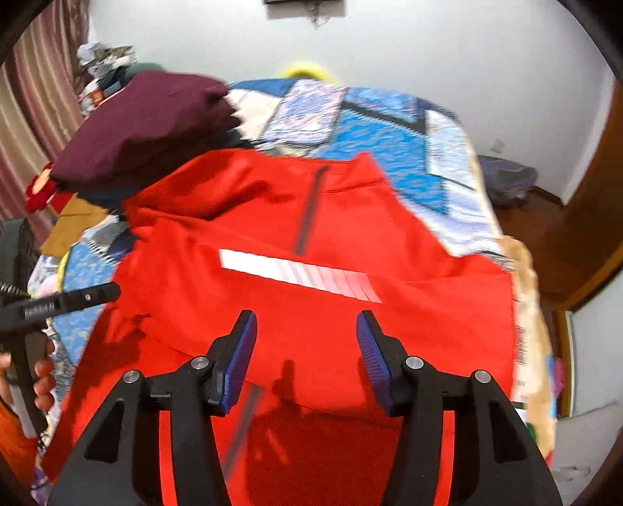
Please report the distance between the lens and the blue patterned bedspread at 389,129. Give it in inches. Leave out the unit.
18.8
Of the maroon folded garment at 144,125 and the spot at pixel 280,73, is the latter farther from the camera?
Yes
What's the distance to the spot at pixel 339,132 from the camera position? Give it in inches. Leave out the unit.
18.7
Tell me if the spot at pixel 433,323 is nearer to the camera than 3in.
No
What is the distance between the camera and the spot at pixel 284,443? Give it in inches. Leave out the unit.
5.6
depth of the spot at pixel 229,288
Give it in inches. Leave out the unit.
9.5
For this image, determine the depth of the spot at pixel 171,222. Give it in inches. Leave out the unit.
10.6
